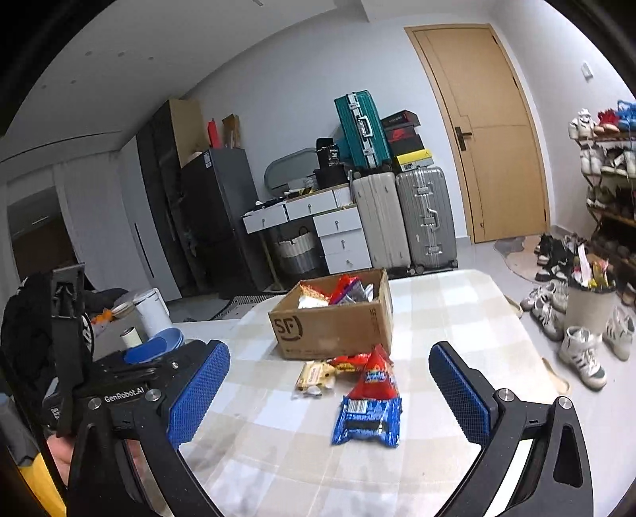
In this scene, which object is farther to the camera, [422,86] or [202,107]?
[202,107]

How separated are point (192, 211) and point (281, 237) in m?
1.115

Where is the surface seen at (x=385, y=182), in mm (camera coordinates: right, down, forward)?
(502, -818, 2000)

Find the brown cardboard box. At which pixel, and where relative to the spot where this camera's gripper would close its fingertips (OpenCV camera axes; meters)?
(334, 330), offset (0.010, 0.064, 0.308)

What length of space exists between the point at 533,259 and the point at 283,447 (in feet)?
8.023

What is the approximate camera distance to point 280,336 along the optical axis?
48.5 cm

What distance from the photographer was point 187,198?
2.397 metres

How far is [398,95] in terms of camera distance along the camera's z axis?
2149mm

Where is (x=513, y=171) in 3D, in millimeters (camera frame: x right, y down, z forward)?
(2201, -1233, 2080)

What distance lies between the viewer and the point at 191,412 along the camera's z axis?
67 millimetres

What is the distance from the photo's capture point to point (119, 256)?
2.603 m

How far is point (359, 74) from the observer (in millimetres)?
2132

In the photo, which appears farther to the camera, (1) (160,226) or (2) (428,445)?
(1) (160,226)

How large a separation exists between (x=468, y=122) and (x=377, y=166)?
4.572 feet

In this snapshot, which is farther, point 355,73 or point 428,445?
point 355,73

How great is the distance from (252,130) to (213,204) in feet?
3.864

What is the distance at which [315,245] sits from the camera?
259.9 centimetres

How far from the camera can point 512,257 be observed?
6.079 ft
